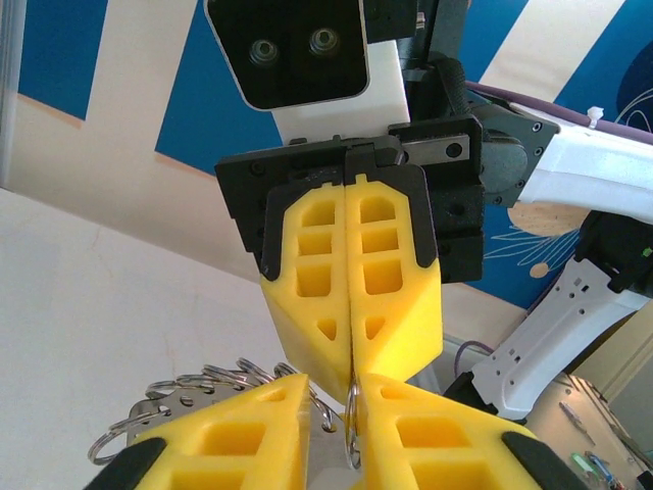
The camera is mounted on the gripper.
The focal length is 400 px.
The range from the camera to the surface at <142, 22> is 56.3cm.
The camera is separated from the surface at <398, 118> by 15.3cm.
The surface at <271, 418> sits 7.1cm from the camera.
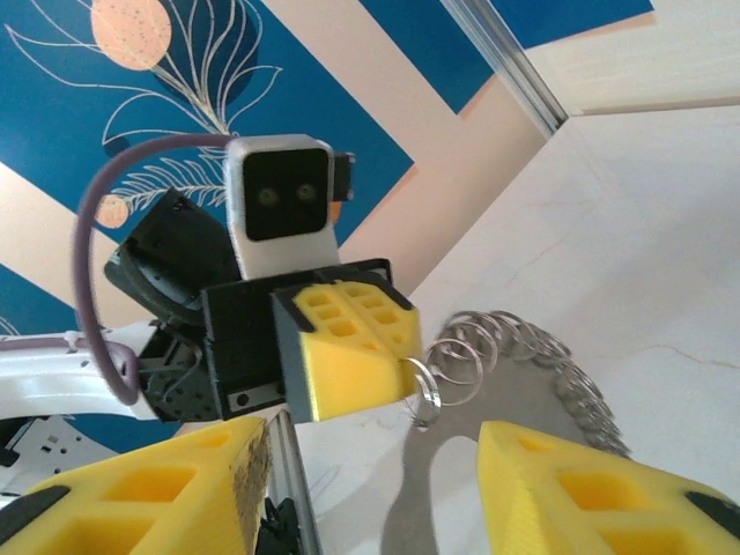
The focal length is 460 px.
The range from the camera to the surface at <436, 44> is 74.0cm.
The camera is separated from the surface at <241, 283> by 20.3cm.
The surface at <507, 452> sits 7.6cm from the camera.
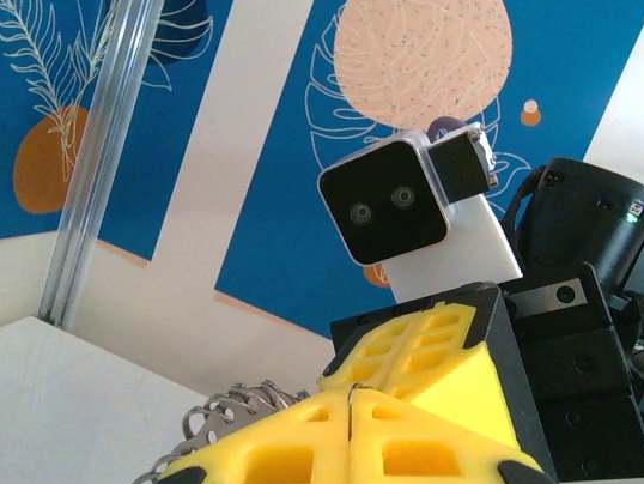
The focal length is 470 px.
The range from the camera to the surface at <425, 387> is 10.4cm.
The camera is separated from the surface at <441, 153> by 16.6cm.
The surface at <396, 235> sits 17.3cm from the camera.
